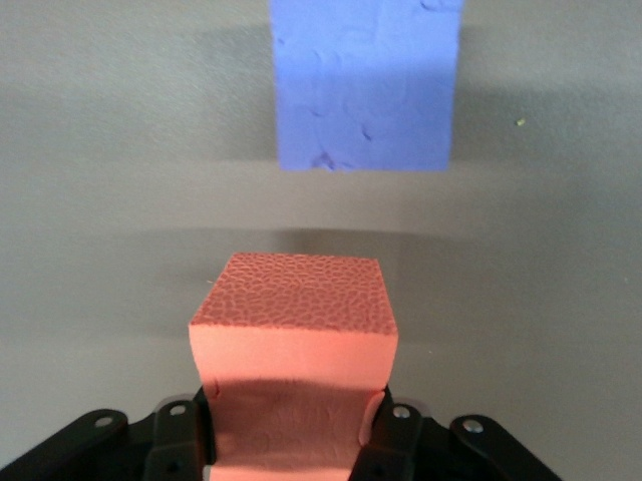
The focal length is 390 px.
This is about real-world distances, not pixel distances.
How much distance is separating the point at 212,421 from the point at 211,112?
0.141 meters

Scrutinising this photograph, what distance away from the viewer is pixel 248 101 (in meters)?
0.189

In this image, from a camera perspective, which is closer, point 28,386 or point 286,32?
point 286,32

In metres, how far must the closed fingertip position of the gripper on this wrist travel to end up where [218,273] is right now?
0.090

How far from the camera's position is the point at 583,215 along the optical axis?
203 mm

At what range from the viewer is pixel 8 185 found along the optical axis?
0.208 m

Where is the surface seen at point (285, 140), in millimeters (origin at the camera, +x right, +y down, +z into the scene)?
(-14, -38, 141)

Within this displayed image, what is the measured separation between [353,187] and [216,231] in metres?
0.079

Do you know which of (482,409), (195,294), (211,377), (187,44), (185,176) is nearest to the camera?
(211,377)

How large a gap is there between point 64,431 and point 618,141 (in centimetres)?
25.1

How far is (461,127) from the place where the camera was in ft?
0.624

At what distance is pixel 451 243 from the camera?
211 millimetres

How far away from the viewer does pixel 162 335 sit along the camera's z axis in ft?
0.783

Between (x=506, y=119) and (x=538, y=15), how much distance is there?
0.147ft

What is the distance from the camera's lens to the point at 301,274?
14.3 cm

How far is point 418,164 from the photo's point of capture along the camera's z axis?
0.464 feet

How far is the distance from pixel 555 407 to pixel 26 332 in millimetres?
339

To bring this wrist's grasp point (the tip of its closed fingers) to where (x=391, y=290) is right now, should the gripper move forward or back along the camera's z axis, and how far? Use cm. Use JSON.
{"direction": "forward", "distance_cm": 5.8}

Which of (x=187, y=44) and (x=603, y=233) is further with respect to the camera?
(x=603, y=233)

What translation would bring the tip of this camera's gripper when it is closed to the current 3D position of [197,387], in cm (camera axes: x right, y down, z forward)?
(-7.3, 3.1, 8.9)

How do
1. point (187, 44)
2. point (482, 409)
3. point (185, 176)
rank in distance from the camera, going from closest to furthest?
point (187, 44), point (185, 176), point (482, 409)

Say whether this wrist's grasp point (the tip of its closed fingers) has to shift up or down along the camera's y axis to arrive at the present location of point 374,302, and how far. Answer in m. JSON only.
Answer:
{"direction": "up", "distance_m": 0.044}

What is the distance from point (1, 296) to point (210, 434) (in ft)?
0.640

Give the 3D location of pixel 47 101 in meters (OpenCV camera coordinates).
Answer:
(-0.137, -0.071, 0.192)

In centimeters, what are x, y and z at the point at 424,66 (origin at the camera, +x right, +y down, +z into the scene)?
(3.4, -6.0, 13.0)

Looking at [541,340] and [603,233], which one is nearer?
[603,233]

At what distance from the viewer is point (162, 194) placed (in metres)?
0.207
